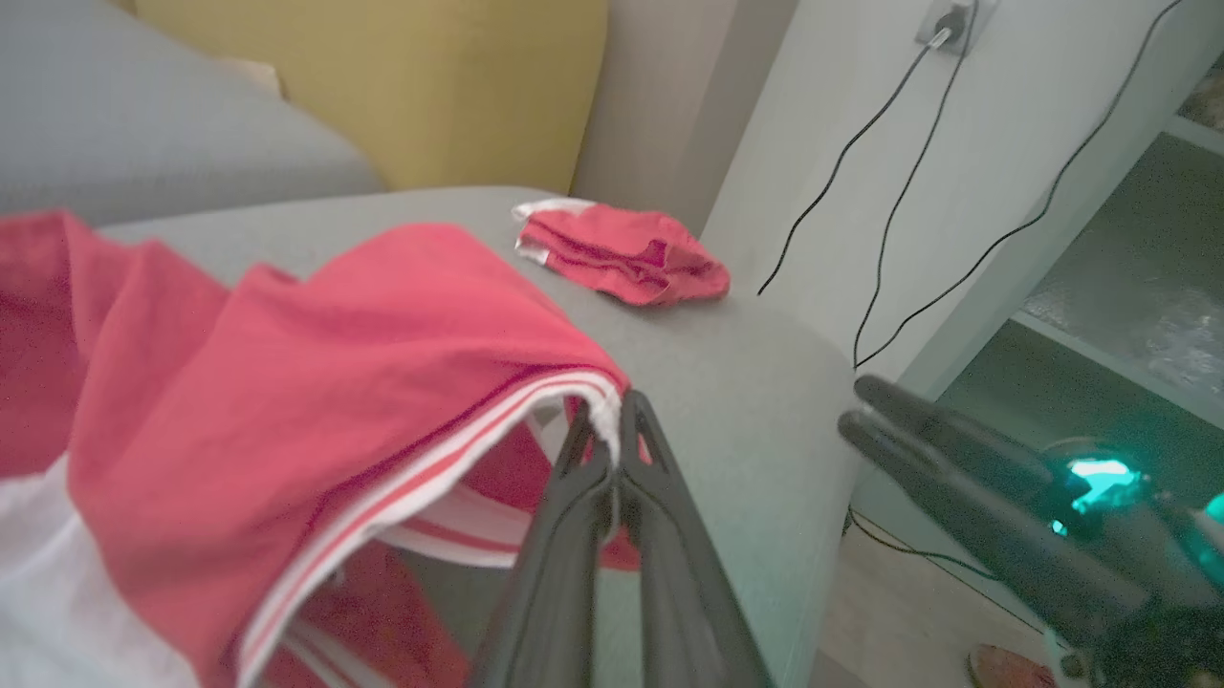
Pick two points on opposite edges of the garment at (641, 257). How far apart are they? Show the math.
True size ≈ 19.2 cm
Endpoints: (519, 238), (727, 271)
Apparent size = √((727 − 519)² + (271 − 238)²) = 211 px
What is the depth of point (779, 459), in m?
0.310
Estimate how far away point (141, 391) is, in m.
0.126
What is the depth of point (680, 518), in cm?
7.0
